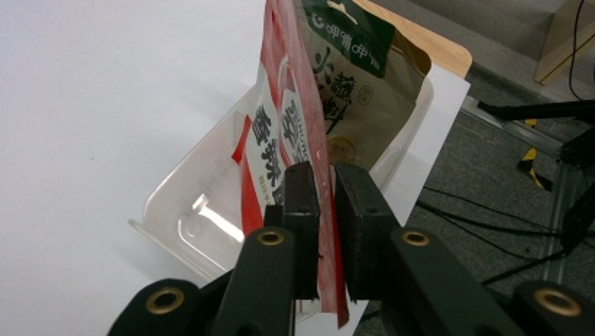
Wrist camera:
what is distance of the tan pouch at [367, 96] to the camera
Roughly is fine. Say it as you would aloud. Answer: Nine inches.
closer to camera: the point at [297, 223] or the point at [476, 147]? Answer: The point at [297, 223].
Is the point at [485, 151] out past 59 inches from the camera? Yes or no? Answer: No.
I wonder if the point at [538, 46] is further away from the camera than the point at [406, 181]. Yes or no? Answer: Yes.
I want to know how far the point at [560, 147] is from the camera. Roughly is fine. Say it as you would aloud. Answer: Forty-six inches.
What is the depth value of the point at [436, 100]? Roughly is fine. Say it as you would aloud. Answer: Fifteen inches.
